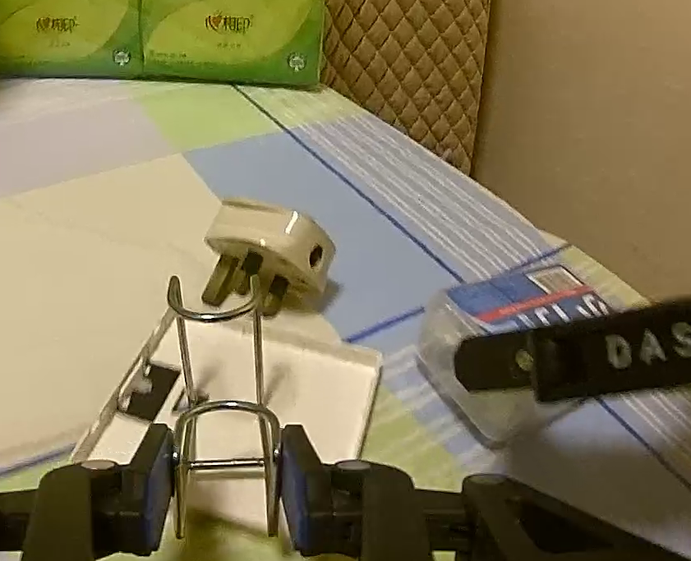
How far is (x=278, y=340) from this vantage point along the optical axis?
0.242 m

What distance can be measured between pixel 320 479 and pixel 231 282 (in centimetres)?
15.3

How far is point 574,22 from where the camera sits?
74.2 centimetres

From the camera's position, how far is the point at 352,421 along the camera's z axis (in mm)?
217

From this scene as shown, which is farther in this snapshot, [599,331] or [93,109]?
[93,109]

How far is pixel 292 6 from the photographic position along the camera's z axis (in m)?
0.400

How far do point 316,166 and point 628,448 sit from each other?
0.232 metres

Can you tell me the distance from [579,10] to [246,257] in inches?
27.80

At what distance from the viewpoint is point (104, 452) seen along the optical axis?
187 mm

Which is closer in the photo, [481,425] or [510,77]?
[481,425]

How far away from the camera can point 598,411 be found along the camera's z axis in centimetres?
23.9

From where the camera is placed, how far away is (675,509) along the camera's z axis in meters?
0.203

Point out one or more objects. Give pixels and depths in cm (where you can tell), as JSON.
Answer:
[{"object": "chrome wire rack", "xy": [222, 402]}, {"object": "white tray", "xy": [310, 377], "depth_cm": 23.1}, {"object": "white plug", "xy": [271, 255], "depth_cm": 23.2}]

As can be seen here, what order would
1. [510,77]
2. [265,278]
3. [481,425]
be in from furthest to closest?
1. [510,77]
2. [265,278]
3. [481,425]

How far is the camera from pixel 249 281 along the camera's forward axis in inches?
9.82

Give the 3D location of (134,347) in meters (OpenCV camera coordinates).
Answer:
(-0.082, 0.026, 0.229)

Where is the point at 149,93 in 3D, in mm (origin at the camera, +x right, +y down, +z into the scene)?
(-138, -137, 413)

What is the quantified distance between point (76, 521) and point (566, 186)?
86.8cm
